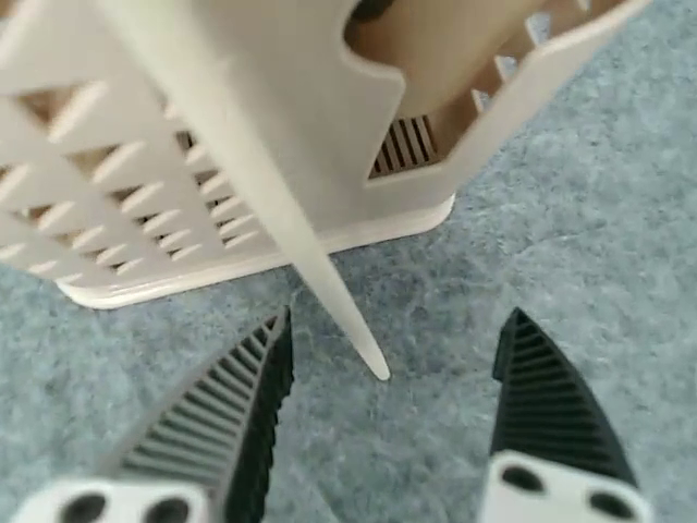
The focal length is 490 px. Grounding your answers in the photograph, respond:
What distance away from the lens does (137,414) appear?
151mm

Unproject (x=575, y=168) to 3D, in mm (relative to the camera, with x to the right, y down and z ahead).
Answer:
(81, -34, 175)

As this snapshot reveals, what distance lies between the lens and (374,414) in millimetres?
155

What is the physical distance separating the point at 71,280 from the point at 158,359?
0.034 m

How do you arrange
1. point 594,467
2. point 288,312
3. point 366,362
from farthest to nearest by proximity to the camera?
point 366,362, point 288,312, point 594,467

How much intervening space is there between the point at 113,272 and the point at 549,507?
0.127 m

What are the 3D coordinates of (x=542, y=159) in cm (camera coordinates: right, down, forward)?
(6.9, -3.8, 17.5)

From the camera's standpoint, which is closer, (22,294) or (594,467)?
(594,467)

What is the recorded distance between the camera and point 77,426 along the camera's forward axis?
0.490ft

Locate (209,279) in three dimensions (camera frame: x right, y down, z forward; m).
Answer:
(-0.045, 0.005, 0.160)

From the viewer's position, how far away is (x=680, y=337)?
16.5 cm

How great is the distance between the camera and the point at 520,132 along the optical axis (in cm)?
17.6

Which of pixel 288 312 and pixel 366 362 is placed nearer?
pixel 288 312

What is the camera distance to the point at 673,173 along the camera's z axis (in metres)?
0.177

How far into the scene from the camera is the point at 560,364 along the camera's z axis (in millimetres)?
103

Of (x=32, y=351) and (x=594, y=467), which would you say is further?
(x=32, y=351)

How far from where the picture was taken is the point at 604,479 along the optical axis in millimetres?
74

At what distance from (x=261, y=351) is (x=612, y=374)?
119mm

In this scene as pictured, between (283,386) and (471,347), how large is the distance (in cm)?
7.1

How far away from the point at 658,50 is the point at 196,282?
0.190 m

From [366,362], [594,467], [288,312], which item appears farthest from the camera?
[366,362]

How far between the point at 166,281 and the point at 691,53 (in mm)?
210

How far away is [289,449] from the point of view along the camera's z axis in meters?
0.151
